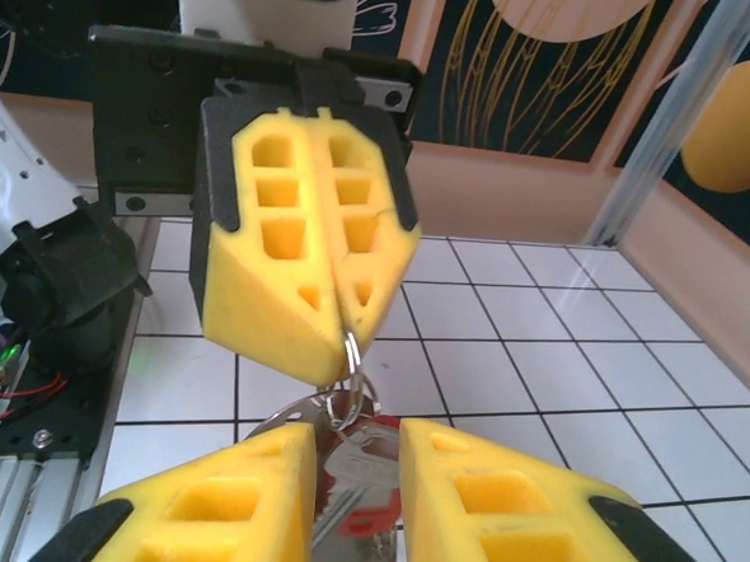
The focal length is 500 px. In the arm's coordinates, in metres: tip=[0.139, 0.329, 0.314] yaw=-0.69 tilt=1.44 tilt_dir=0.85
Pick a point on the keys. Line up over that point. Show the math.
Keys: at (348, 477)
Spot straight below the gripper: below the picture
Error right in the picture ≈ 0.003 m
Error up in the picture ≈ 0.008 m
Picture right, in the arm's axes = (cos(yaw), sin(yaw)) = (cos(-0.69), sin(-0.69)) = (0.771, -0.637)
Picture up, in the arm's axes = (-sin(yaw), cos(yaw)) = (0.637, 0.771)
Move = error right × picture right + error up × picture up = 0.003 × (0.771, -0.637) + 0.008 × (0.637, 0.771) = (0.007, 0.004) m
New position = tip + move = (0.139, 0.329) + (0.007, 0.004) = (0.146, 0.333) m
Distance to move = √(0.007² + 0.004²) = 0.008 m
Lined up before moving (within 0.02 m)? 0.008 < 0.02, so yes
